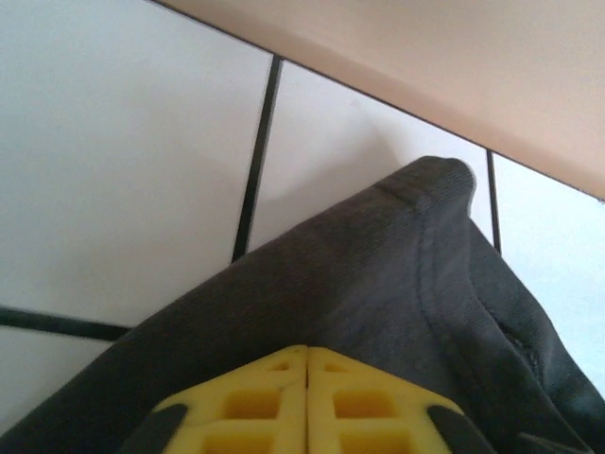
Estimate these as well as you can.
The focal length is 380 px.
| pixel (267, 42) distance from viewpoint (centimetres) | 12.6 |
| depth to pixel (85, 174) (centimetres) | 9.1 |
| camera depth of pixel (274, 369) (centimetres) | 7.9 |
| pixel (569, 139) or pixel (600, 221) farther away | pixel (600, 221) |
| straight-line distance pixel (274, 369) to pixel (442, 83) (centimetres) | 11.5 |
